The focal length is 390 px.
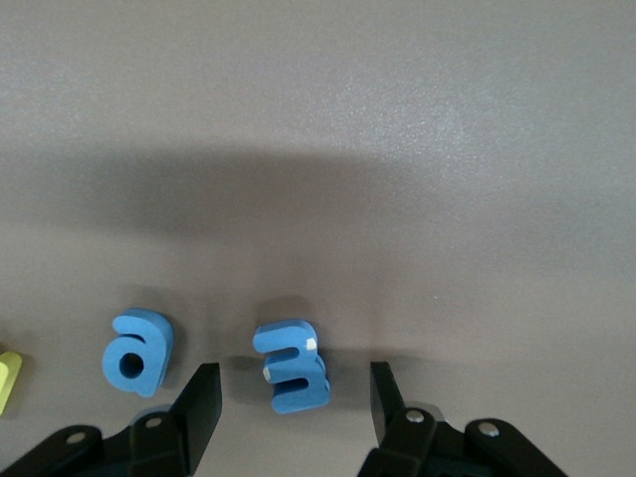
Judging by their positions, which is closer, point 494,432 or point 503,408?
point 494,432

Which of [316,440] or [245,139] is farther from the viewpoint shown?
[316,440]

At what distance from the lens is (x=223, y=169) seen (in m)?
0.142

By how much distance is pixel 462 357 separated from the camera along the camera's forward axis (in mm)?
155

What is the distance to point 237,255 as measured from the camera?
0.485ft

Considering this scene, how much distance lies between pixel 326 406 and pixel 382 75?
0.431 feet

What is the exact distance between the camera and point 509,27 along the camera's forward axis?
130 mm

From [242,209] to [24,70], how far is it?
0.297ft

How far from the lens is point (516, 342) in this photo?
0.501ft

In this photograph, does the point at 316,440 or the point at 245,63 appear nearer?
the point at 245,63

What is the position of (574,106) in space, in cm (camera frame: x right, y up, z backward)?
(9.1, 4.7, -13.5)

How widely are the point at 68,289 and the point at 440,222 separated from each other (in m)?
0.148

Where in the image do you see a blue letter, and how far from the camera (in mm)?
(291, 365), 150 mm

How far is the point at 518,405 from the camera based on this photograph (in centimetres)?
15.8

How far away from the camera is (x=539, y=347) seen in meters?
0.153

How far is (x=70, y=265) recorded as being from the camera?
0.150m

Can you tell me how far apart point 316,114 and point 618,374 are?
6.28 inches

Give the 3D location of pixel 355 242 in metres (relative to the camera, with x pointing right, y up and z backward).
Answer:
(0.014, -0.002, -0.146)
